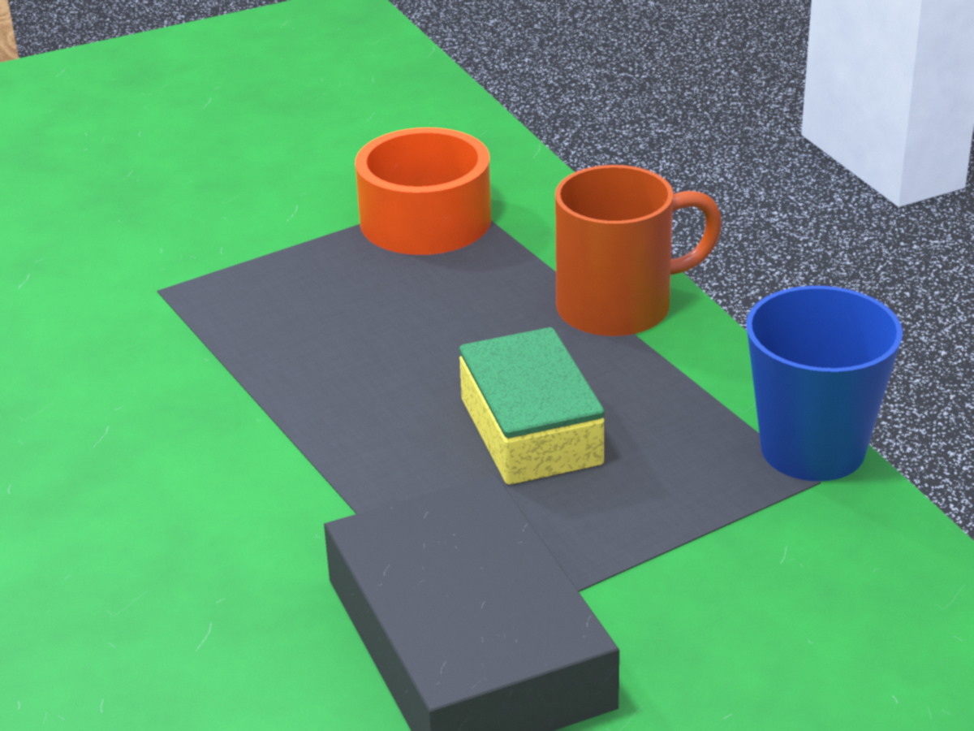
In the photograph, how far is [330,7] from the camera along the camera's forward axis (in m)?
1.587

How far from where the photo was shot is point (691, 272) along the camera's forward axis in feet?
8.132

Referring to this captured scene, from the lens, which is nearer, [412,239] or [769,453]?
[769,453]

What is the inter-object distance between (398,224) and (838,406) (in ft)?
1.197

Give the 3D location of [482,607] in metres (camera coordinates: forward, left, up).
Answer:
(0.900, 0.002, -0.117)

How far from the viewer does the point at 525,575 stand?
0.918 metres

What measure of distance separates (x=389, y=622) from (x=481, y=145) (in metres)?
0.469

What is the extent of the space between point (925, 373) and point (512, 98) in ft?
3.003

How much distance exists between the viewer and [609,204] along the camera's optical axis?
118.7 centimetres

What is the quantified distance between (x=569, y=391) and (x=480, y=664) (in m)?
0.224

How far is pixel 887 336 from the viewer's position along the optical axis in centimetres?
102.4

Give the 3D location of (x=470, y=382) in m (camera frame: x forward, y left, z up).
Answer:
(1.078, 0.010, -0.010)

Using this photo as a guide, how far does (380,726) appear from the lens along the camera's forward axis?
0.895 metres

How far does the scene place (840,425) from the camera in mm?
1007

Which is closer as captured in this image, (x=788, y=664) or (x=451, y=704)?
(x=451, y=704)

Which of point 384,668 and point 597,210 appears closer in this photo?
point 384,668

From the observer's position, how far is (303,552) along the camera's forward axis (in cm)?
100.2
